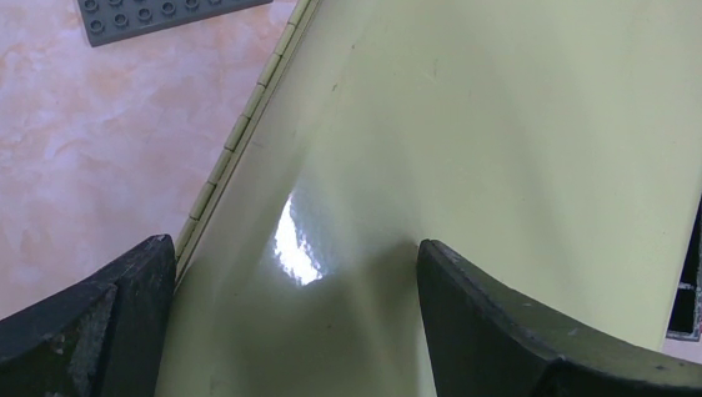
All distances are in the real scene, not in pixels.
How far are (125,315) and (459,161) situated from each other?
10.1cm

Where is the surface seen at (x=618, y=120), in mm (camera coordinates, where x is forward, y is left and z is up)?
(187, -88, 26)

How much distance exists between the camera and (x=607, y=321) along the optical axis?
0.580 ft

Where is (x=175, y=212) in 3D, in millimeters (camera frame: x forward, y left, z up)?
(332, 111, -9)

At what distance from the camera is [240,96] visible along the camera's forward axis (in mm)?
355

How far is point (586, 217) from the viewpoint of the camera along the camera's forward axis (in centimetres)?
17.7

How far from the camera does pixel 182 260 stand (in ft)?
0.492

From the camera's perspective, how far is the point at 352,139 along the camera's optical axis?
0.148 metres

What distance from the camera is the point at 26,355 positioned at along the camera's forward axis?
0.067 meters

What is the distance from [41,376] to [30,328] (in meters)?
0.014

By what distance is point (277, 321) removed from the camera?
136 mm

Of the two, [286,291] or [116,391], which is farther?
[286,291]

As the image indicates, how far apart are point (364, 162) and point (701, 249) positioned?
0.596 feet

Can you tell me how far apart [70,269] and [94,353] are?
0.261 meters

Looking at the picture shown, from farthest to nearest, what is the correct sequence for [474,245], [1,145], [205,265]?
[1,145] → [474,245] → [205,265]

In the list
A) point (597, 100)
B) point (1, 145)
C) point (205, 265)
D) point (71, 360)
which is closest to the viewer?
point (71, 360)

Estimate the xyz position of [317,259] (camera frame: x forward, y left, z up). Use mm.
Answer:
(141, 9, -16)

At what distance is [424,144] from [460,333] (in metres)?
0.061

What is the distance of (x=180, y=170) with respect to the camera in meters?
0.338

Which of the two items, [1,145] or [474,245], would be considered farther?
[1,145]

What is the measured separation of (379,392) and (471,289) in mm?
51

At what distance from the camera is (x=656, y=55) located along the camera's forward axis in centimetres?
19.7

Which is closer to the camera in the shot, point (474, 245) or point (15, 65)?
point (474, 245)
